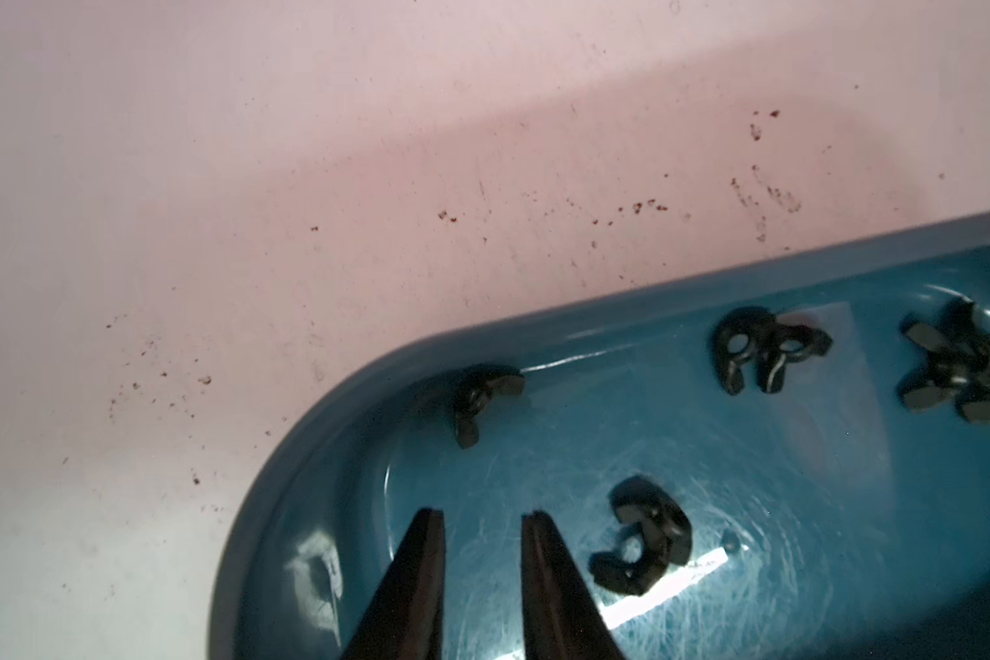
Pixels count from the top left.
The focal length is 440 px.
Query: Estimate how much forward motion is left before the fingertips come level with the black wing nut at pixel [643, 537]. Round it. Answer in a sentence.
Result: The forward distance from the fingertips along the approach axis to the black wing nut at pixel [643, 537] is 1 in.
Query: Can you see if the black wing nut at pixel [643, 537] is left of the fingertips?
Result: No.
